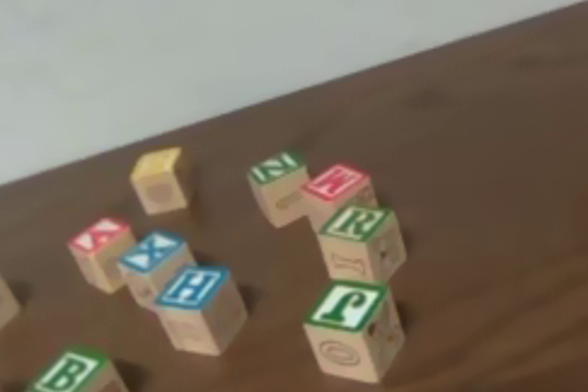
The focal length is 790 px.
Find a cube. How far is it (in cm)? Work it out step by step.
Position in the image: (352, 323)
Endpoints: (354, 281), (354, 378)
Apparent size = 378 - 281 = 97 px
True size: about 4.1 cm
Distance from the camera = focal length * true size / apparent size = 790 * 4.1 / 97 = 33.4 cm
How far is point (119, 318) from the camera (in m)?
0.432
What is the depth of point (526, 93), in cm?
51.1
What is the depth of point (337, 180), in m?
0.427
